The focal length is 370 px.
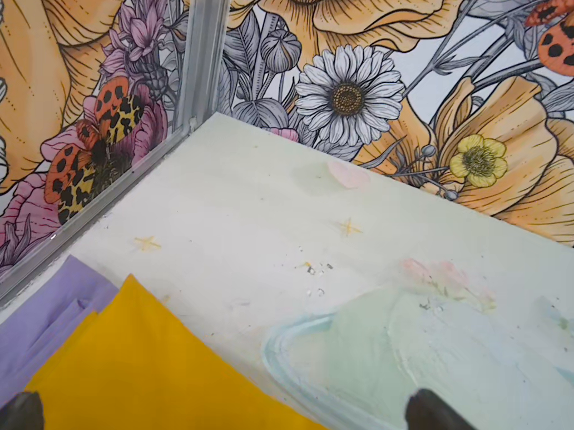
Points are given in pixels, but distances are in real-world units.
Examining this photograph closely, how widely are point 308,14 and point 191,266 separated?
31.9cm

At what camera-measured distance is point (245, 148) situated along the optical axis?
1.461 feet

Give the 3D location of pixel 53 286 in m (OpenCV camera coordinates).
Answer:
(-0.133, 0.038, 0.195)

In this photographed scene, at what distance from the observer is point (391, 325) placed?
31.2 cm

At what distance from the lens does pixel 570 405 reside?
30.8 centimetres

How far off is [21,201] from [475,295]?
396 mm

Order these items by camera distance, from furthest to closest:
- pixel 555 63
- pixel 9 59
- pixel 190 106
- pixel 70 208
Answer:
pixel 190 106 > pixel 555 63 > pixel 70 208 > pixel 9 59

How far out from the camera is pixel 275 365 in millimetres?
254

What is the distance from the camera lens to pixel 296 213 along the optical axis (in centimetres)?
37.9

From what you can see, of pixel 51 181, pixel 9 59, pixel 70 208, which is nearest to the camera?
pixel 9 59

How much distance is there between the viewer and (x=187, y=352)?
0.578ft

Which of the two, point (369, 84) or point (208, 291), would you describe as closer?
point (208, 291)

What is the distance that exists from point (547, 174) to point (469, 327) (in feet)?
0.789

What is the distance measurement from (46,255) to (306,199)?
0.259 meters

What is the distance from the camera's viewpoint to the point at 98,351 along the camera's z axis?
15.9 cm

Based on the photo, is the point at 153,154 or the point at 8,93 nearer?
the point at 8,93

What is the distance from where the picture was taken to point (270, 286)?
301 millimetres

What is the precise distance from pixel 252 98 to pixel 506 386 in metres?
0.398

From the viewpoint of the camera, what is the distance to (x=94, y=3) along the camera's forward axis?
0.274 metres

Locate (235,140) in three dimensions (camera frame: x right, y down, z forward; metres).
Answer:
(-0.066, -0.086, 0.451)

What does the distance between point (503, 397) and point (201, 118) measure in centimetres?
42.6

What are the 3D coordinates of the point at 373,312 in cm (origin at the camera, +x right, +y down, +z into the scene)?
(6.5, 7.1, 31.5)

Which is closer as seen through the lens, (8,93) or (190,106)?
(8,93)
